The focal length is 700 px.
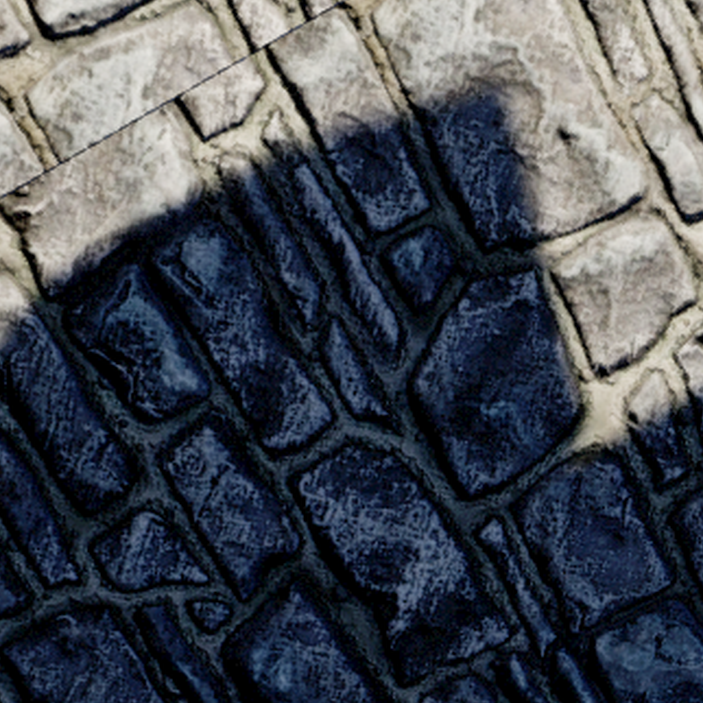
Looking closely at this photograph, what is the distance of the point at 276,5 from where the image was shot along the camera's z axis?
115 inches

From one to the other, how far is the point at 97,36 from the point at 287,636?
2.59m

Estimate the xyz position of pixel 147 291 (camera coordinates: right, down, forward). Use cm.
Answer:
(-85, -24, 285)

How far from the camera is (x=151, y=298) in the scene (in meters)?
2.85

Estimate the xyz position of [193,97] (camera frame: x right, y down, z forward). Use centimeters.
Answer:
(-65, -100, 288)

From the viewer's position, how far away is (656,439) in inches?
132

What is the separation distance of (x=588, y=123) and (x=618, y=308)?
31.5 inches

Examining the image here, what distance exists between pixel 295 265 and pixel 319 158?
44 cm

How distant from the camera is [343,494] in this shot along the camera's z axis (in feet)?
9.97

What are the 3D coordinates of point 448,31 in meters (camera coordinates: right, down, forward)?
(0.37, -1.28, 3.11)

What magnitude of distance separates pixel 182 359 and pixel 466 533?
1.49 meters

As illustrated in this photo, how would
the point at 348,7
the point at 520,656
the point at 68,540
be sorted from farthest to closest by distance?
the point at 520,656 > the point at 348,7 > the point at 68,540

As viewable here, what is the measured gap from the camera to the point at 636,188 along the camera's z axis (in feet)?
10.9

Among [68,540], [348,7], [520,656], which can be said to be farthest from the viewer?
[520,656]

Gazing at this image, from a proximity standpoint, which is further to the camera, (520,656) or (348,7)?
(520,656)

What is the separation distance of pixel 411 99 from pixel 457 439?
1444mm

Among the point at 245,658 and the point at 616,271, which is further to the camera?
the point at 616,271

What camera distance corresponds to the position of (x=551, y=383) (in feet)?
10.6

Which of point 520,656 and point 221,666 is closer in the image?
point 221,666

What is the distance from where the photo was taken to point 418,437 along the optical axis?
3.11 m

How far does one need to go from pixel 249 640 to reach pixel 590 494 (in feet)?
5.53

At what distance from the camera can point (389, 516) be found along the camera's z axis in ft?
10.1

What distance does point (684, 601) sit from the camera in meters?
3.41
